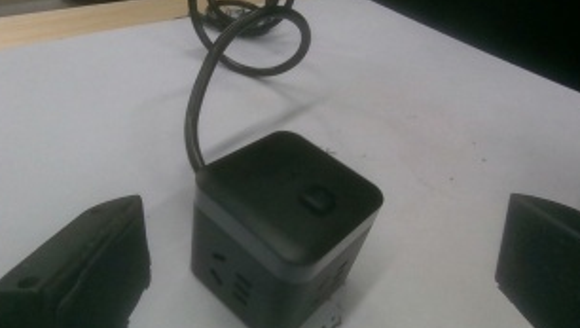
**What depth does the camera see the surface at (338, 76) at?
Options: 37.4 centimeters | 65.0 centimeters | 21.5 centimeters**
37.4 centimeters

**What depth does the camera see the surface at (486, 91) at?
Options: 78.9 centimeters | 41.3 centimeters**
41.3 centimeters

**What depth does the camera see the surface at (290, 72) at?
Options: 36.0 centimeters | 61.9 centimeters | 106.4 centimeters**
36.0 centimeters

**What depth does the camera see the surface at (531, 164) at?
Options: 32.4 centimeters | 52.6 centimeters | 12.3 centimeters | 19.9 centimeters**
32.4 centimeters

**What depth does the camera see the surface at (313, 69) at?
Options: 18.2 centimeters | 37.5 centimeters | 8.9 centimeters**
37.5 centimeters

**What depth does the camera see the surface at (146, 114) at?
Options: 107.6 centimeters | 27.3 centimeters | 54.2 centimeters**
27.3 centimeters

